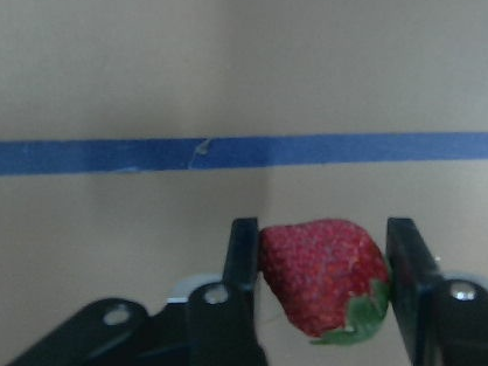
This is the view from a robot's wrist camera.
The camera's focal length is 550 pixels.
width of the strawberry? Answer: Around 1.3 inches across.
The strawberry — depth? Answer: Approximately 5.7 inches.
